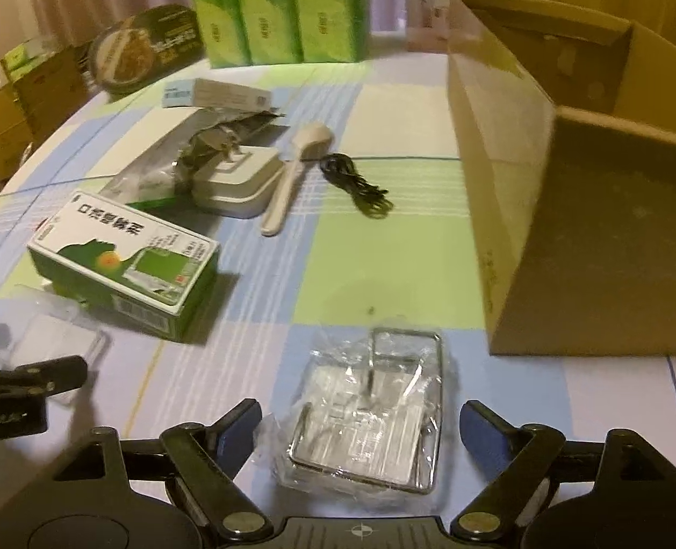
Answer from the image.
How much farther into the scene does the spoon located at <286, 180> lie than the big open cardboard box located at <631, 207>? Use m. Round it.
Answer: 0.19 metres.
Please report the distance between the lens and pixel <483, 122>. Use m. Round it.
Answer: 0.20 metres.
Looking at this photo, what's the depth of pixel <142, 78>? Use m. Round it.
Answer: 0.55 metres.
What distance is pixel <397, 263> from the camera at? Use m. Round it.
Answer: 0.24 metres.
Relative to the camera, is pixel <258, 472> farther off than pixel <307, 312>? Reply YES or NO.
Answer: NO.
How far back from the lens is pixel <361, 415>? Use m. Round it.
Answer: 0.17 metres.
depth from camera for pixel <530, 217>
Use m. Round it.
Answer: 0.13 metres.
